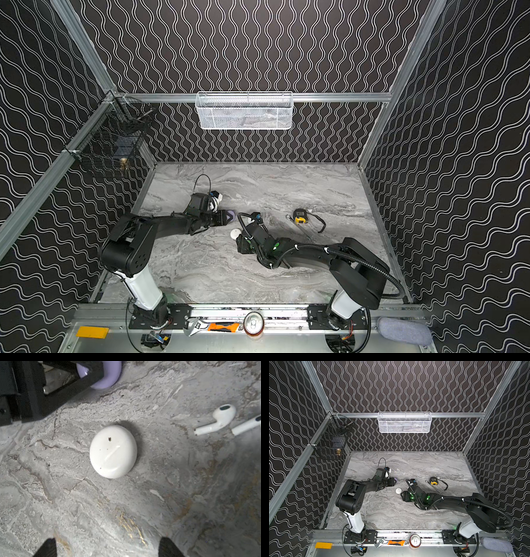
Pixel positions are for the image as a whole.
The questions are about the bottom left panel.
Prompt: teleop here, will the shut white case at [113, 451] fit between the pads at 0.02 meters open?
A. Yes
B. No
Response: B

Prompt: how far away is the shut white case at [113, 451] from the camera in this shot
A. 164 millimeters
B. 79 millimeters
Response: A

